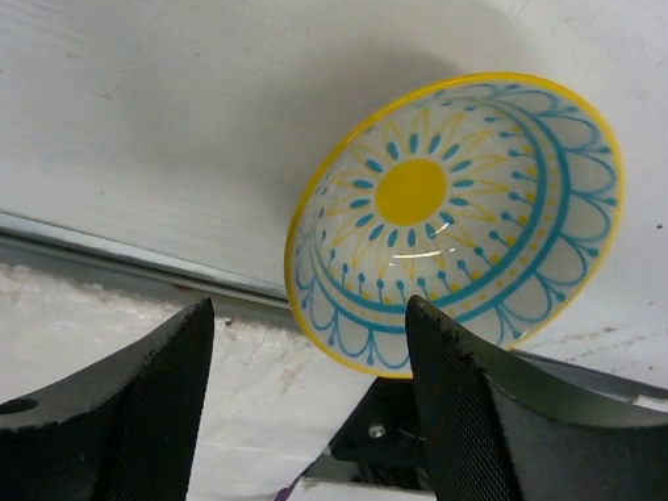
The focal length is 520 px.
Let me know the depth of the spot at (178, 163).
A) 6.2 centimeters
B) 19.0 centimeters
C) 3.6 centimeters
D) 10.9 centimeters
B
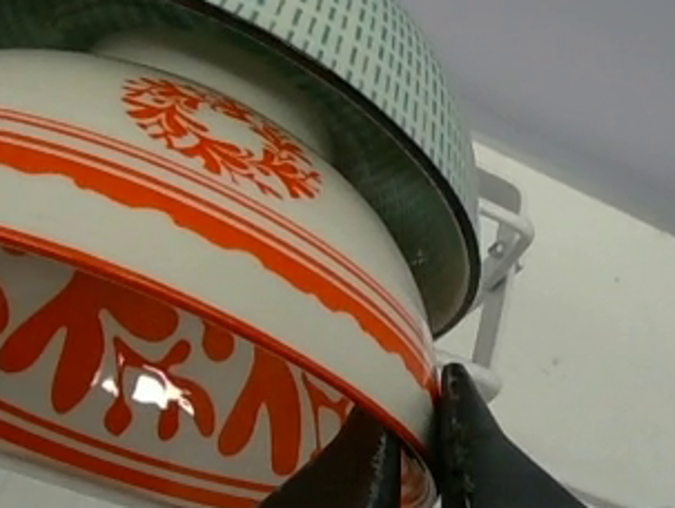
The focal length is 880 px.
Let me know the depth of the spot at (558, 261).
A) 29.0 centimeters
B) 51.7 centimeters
B
